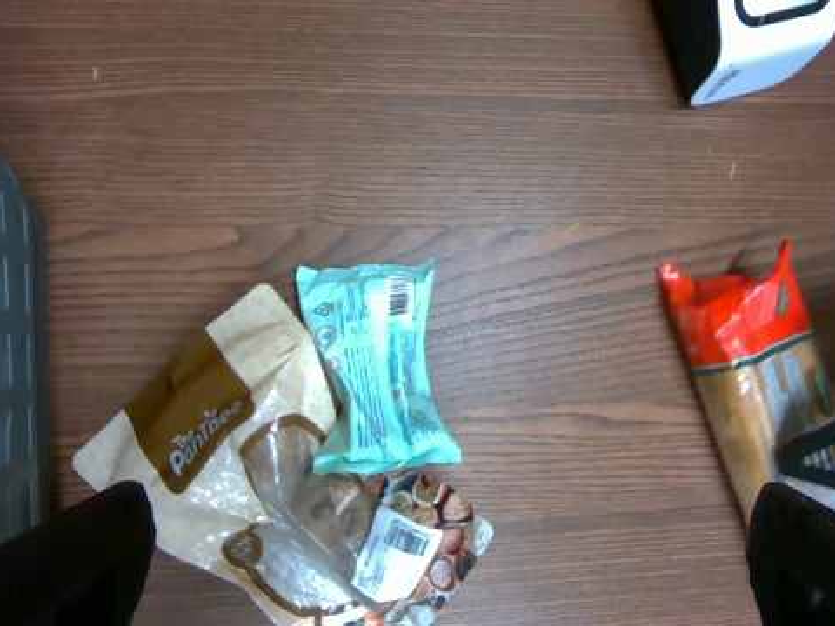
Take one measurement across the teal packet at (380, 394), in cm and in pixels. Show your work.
Physical span ≈ 12.2 cm
Endpoints: (368, 265), (388, 469)
Apparent span = √((388 - 368)² + (469 - 265)²) = 205 px
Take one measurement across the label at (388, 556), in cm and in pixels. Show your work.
Physical span ≈ 3.5 cm
Endpoints: (363, 546), (423, 571)
Apparent span = √((423 - 363)² + (571 - 546)²) = 65 px
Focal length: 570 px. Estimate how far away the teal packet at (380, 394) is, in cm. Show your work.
Depth = focal length · physical span / apparent span = 570 · 12.2 / 205 = 33.9 cm
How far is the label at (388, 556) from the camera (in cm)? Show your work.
Depth = focal length · physical span / apparent span = 570 · 3.5 / 65 = 30.7 cm
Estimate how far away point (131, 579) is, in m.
0.089
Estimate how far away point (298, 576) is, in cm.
31.3
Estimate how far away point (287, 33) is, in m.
0.366
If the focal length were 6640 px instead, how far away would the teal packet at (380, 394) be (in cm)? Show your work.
Depth = focal length · physical span / apparent span = 6640 · 12.2 / 205 = 395.2 cm
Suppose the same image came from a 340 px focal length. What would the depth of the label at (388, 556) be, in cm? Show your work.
Depth = focal length · physical span / apparent span = 340 · 3.5 / 65 = 18.3 cm
